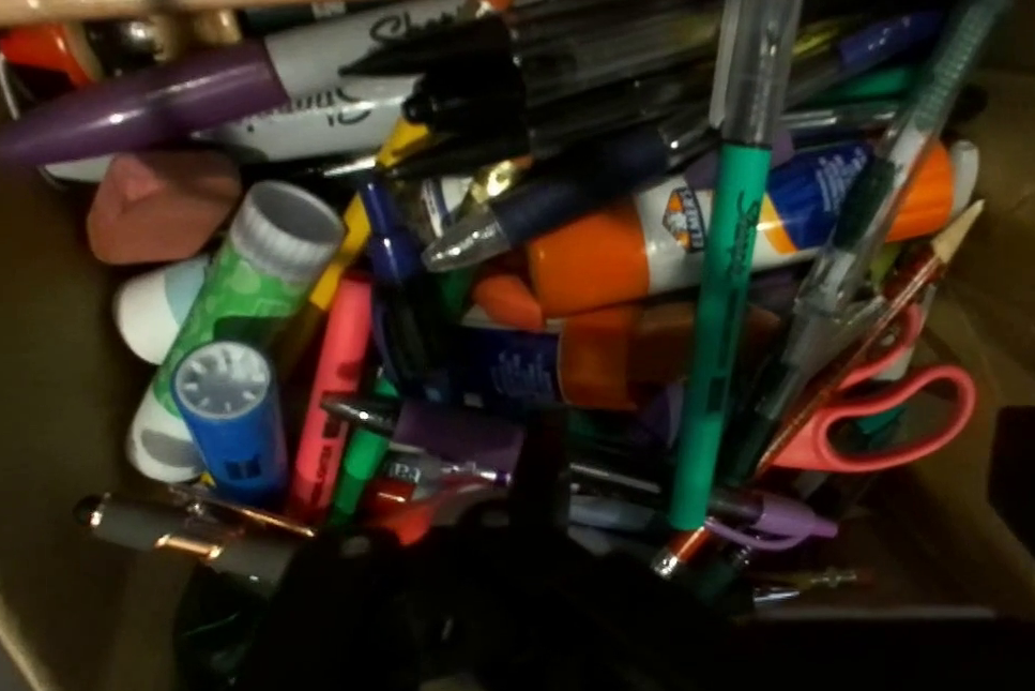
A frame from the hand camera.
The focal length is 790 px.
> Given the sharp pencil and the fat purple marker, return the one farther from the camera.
sharp pencil
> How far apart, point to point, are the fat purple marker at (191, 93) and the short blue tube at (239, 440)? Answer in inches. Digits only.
3
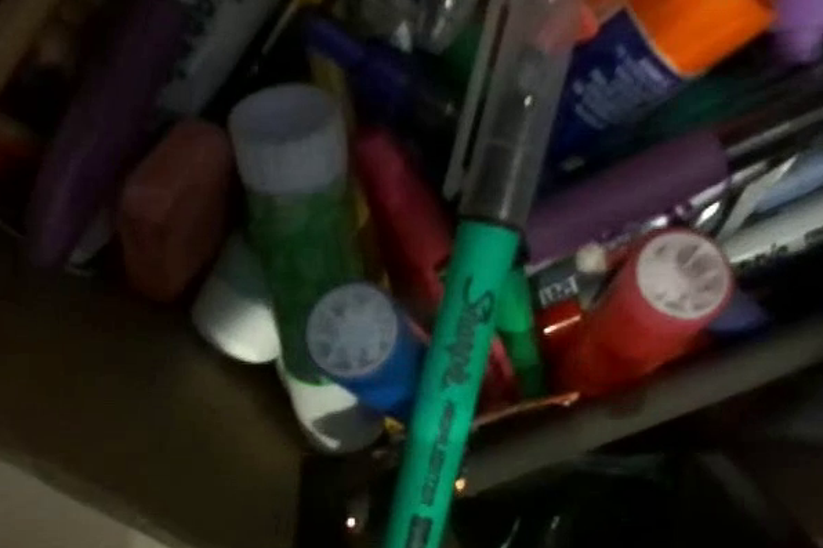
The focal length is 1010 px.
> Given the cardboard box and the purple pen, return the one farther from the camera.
purple pen
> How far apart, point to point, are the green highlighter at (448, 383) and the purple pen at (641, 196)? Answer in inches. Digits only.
2
